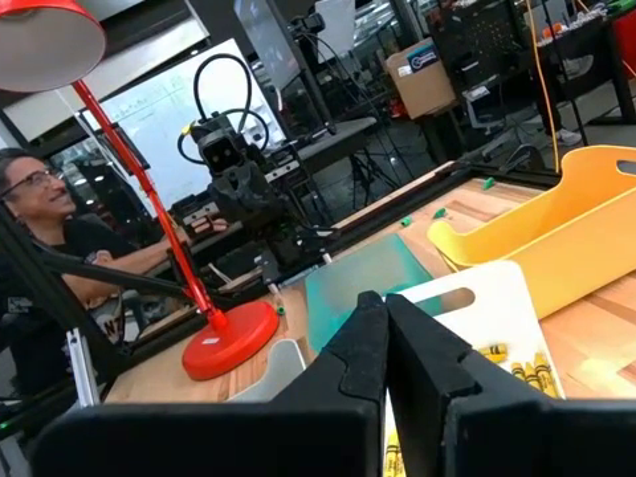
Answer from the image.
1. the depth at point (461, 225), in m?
Around 0.612 meters
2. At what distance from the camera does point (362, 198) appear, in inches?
Around 148.0 inches
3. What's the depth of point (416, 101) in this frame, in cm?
Around 235.8 centimeters
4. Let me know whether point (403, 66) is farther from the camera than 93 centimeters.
Yep
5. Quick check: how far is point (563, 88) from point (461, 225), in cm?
Around 251.3 centimeters
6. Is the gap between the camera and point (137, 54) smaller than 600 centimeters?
Yep
